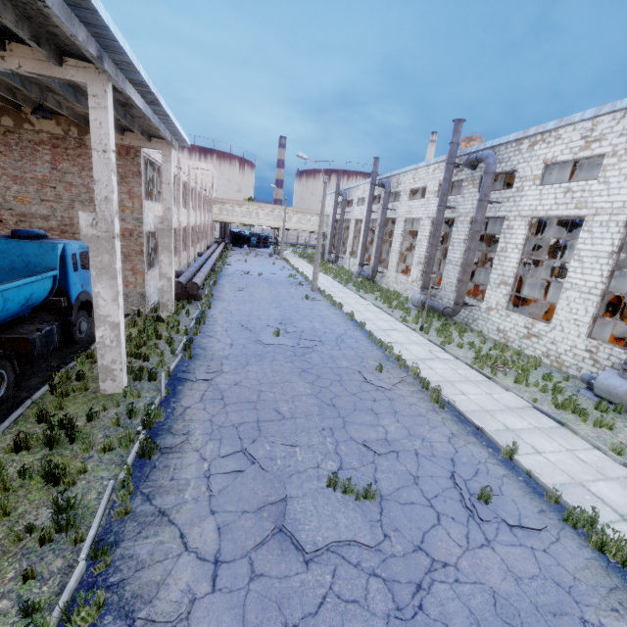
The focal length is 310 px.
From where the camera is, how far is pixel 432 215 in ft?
81.9

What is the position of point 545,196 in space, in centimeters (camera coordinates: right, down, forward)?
(1166, -589, 1577)

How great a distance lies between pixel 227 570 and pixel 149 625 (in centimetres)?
109

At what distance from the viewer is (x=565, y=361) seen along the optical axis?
14438 mm

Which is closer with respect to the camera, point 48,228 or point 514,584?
point 514,584

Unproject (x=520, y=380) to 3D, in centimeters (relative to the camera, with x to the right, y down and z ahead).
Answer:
(815, 264, 1234)

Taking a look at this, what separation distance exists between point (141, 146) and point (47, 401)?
34.8 feet

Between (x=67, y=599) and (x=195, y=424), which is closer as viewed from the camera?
(x=67, y=599)

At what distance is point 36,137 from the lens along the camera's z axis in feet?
42.5

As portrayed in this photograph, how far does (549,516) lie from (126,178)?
1831 cm

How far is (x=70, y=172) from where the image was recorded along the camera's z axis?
13.5 metres

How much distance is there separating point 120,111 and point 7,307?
6.76m

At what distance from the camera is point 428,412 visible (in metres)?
9.69

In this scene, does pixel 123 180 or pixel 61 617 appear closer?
pixel 61 617

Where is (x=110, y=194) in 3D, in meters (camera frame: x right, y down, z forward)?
(-4.88, -2.86, 7.52)

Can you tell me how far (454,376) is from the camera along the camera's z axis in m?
12.5

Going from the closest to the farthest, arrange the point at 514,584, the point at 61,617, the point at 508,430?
the point at 61,617, the point at 514,584, the point at 508,430

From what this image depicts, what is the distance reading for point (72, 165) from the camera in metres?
13.5

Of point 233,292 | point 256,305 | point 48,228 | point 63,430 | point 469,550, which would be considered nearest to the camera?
point 469,550

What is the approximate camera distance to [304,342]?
14.3 metres

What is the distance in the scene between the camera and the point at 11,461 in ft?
20.4

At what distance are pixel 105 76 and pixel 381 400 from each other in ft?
36.0

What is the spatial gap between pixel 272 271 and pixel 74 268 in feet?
75.0
